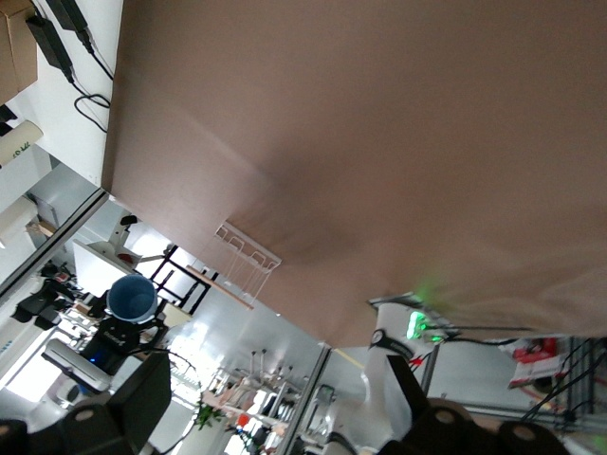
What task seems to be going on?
It isn't clear, but the gripper appears empty near a brown work surface with a white wire rack on it.

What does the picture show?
A tilted view of a cluttered robotics lab, with a large brown surface, a white wire rack at its edge, a robot arm with a green light and dark gripper parts at the bottom.

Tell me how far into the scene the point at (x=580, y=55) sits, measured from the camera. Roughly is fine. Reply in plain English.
From the viewpoint of this photo, the point at (x=580, y=55) is 44 centimeters away.

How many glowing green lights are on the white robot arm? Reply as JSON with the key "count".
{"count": 1}

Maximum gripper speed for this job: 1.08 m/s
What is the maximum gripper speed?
The maximum gripper speed is 1.08 m/s.

